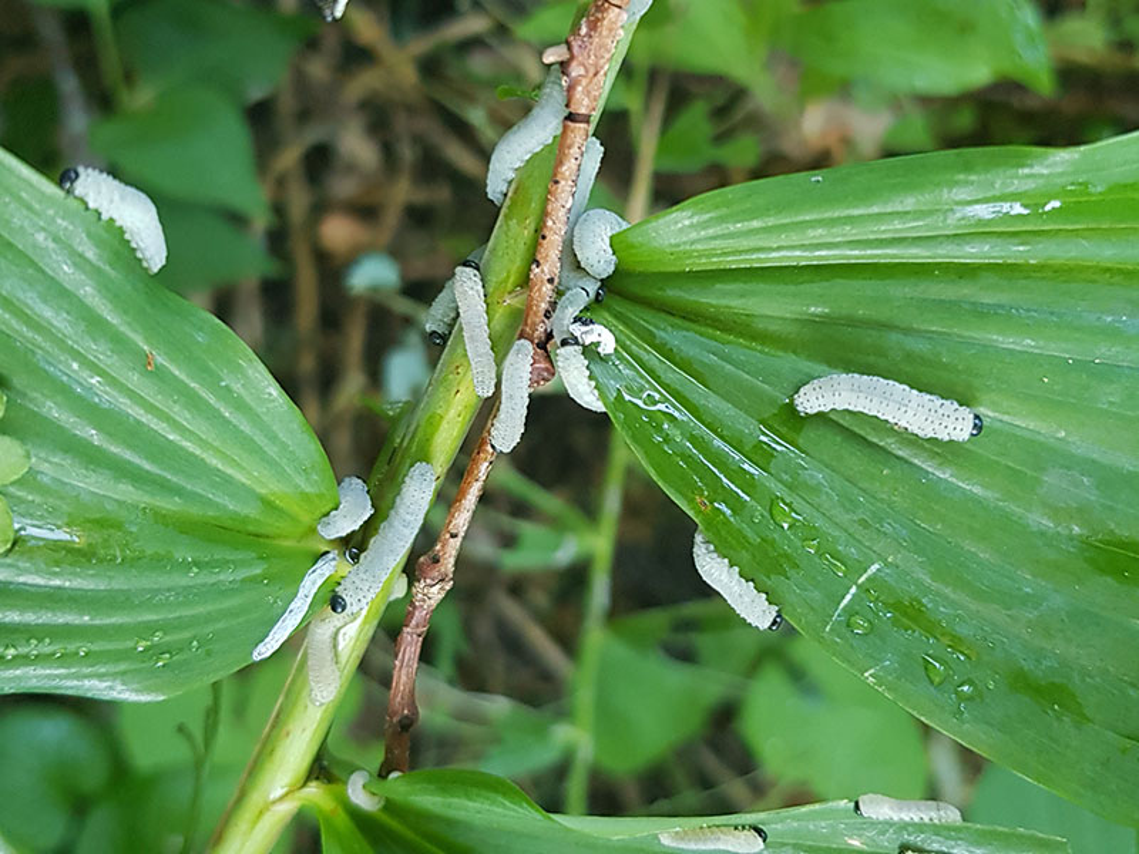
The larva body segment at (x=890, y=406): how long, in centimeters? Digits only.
1.9
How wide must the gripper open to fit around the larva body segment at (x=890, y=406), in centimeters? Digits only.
0.4
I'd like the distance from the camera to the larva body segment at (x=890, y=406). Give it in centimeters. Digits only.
14.6
